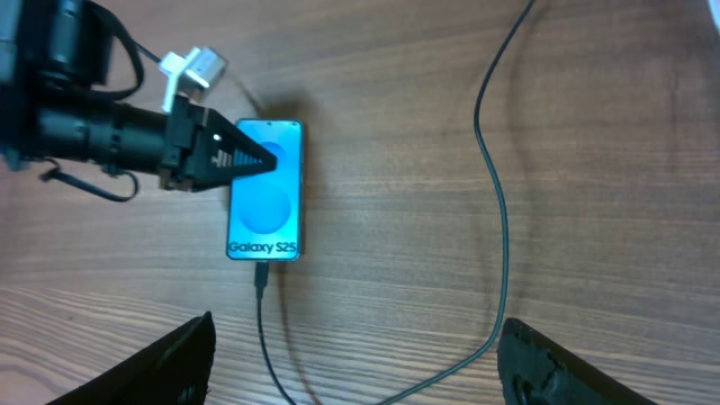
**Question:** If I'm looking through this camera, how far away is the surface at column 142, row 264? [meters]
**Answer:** Somewhere near 0.436 m.

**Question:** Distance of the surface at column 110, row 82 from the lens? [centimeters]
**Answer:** It's roughly 54.0 cm from the lens.

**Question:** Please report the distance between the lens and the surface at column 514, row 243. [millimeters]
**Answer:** Estimated at 286 mm.

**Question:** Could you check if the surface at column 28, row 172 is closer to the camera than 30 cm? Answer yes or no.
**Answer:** No

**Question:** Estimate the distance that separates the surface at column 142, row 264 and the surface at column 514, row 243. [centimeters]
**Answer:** 41.2 cm

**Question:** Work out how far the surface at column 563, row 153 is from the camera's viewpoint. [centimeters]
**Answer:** I'd estimate 28.6 cm.

